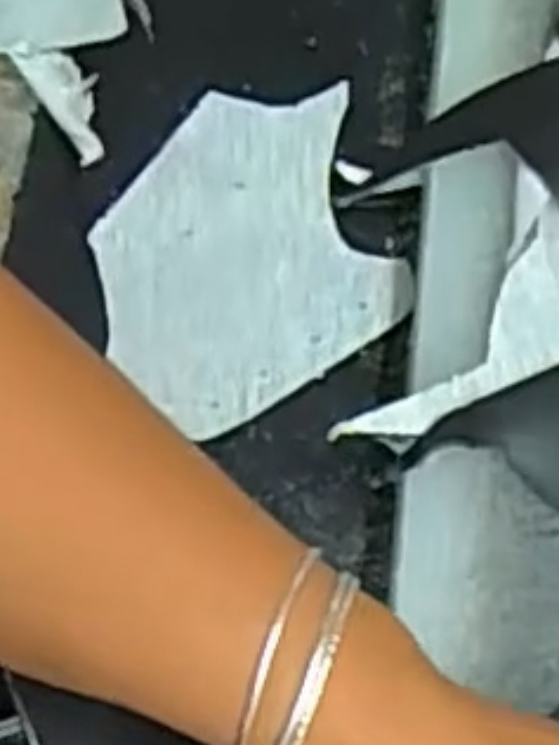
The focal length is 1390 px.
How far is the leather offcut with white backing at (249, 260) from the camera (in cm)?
49.1
